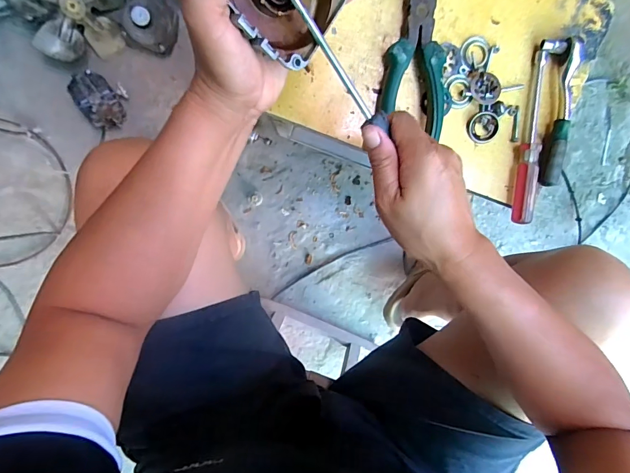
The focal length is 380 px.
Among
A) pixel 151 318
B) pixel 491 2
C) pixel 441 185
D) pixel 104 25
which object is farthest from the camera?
pixel 104 25

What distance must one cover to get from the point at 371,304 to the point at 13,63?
83.7cm

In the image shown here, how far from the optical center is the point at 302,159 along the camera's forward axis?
0.810 meters

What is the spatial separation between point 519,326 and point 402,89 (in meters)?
0.255

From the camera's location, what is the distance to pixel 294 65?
0.874ft

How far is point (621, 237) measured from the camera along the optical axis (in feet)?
2.767

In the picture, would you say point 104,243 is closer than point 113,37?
Yes

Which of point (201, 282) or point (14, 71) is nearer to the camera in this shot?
point (201, 282)

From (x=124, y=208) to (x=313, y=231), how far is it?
56.1cm

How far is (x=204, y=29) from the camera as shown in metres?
0.222

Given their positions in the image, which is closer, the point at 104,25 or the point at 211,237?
the point at 211,237

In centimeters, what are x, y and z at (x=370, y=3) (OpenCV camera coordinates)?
(5.5, -22.6, 36.9)

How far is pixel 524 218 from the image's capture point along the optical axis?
38.6 cm

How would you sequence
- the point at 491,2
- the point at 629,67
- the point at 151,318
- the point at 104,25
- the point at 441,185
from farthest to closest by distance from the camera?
the point at 629,67 → the point at 104,25 → the point at 491,2 → the point at 151,318 → the point at 441,185

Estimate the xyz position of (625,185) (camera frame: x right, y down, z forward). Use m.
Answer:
(0.744, -0.121, 0.844)

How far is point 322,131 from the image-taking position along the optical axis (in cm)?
38.5

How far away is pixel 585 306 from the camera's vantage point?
12.75 inches

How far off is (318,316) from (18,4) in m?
0.742

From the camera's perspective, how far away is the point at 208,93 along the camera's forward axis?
0.262 metres

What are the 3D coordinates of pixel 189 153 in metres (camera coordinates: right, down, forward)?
(-0.086, -0.057, 0.276)

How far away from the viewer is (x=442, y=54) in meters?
0.358

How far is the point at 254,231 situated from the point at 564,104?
0.600 metres

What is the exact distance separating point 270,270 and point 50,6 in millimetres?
593
